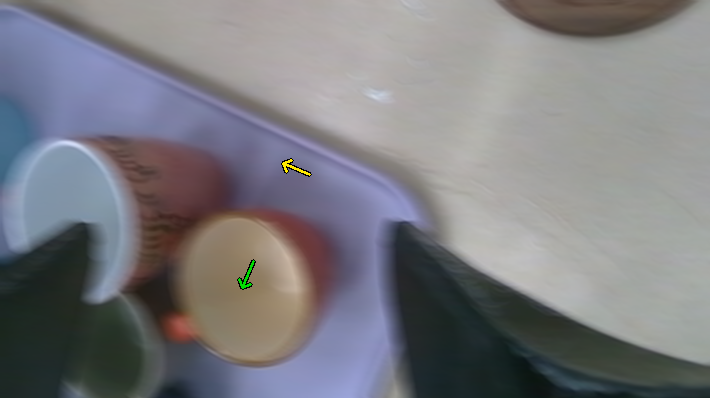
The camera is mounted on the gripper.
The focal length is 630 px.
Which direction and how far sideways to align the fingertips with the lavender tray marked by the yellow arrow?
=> right: 1.3 cm
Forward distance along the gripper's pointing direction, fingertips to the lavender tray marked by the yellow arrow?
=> 11.3 cm
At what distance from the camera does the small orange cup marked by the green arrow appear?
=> 29.5 cm
